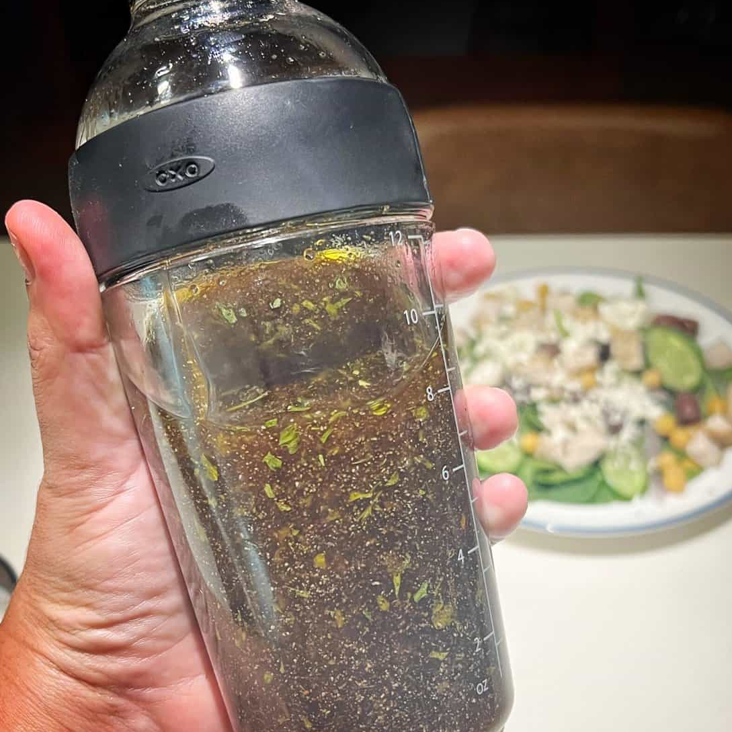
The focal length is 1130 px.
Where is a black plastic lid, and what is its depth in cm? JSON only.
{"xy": [242, 167], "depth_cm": 24.6}
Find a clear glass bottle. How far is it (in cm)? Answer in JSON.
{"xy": [288, 353], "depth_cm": 25.1}
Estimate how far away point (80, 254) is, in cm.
27.4
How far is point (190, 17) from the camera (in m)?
0.27
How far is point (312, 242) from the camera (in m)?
0.26
